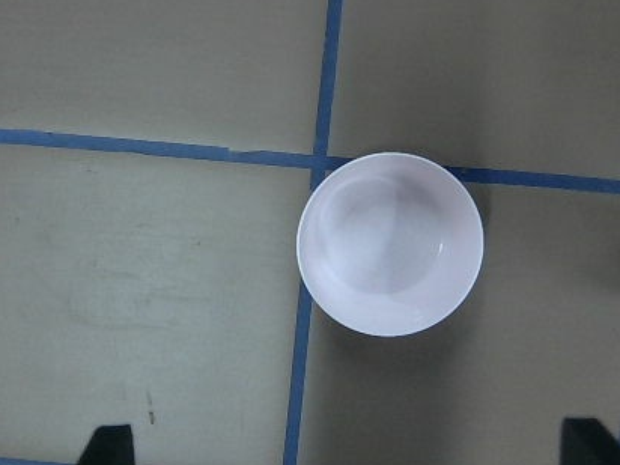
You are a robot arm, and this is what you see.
please estimate depth for the point at 26,217
488 millimetres
Using depth, how far is the point at 453,149 from the point at 139,182?
221 millimetres
Depth to the point at 23,244, please.
491 millimetres
